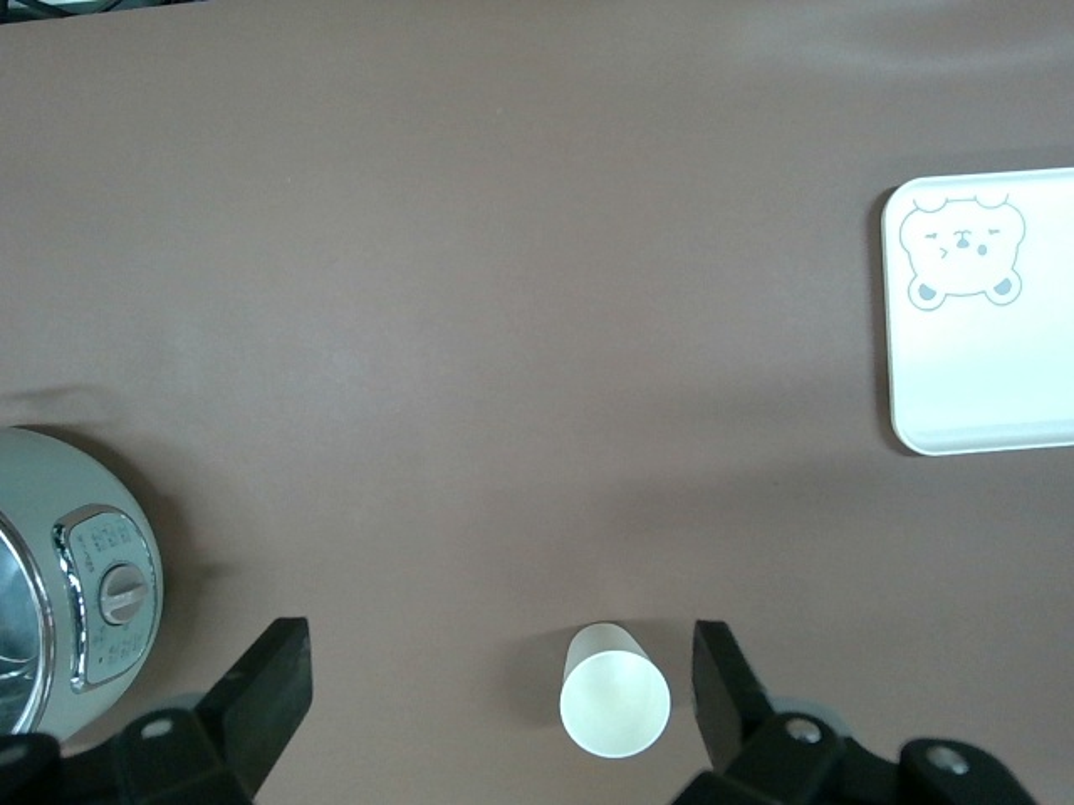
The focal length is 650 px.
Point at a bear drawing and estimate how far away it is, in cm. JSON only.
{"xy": [962, 250], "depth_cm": 52.1}
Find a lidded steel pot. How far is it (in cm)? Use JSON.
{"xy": [69, 604], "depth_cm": 41.2}
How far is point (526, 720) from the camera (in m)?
0.536
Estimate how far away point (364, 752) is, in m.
0.535
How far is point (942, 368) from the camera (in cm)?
52.4
